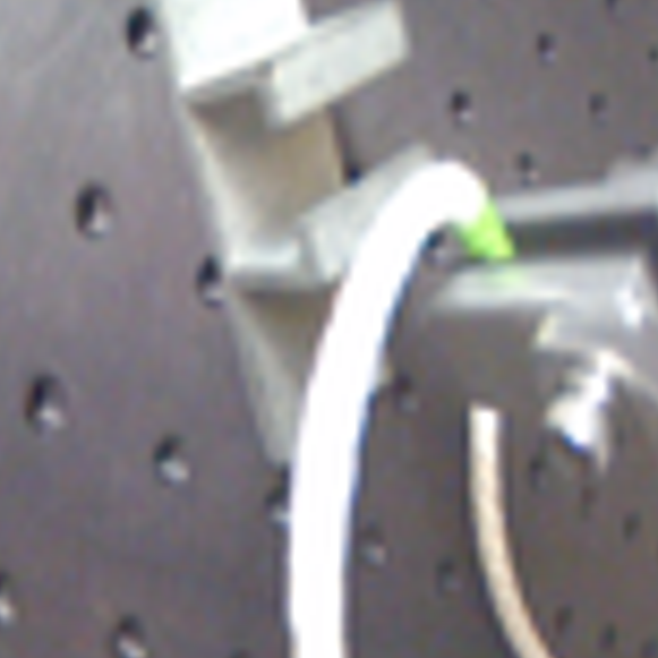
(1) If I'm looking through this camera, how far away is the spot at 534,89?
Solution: about 0.207 metres
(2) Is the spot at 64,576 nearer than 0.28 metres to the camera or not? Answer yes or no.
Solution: yes
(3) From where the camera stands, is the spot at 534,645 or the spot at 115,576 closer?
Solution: the spot at 115,576
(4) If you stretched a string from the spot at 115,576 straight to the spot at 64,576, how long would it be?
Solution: about 0.009 metres
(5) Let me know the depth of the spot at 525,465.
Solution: about 0.208 metres
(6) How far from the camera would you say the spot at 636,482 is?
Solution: about 0.243 metres
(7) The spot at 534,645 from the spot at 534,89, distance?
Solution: about 0.096 metres
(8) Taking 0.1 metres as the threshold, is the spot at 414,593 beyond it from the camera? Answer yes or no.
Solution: yes
